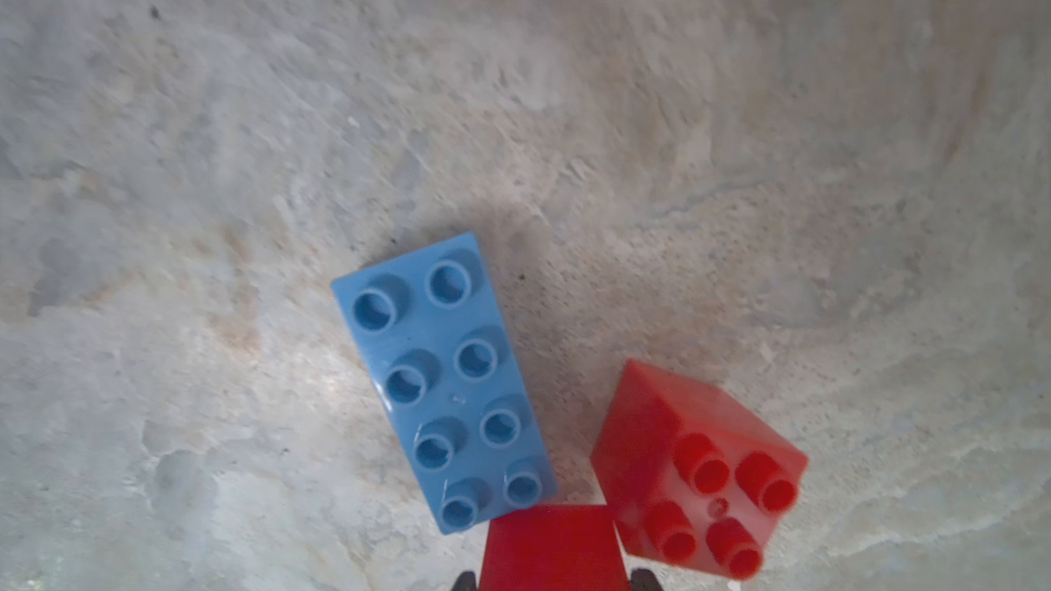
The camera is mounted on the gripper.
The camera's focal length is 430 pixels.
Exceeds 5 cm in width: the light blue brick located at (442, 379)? no
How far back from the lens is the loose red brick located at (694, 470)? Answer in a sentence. From the lens, the loose red brick located at (694, 470) is about 8.4 cm away.
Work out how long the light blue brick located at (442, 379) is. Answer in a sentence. In the real world, the longest dimension of the light blue brick located at (442, 379) is about 6.1 cm.
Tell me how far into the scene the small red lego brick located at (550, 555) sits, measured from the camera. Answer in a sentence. The distance from the camera to the small red lego brick located at (550, 555) is 9.4 cm.
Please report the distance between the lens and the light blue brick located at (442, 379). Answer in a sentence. Measured from the camera, the light blue brick located at (442, 379) is 9.4 cm away.
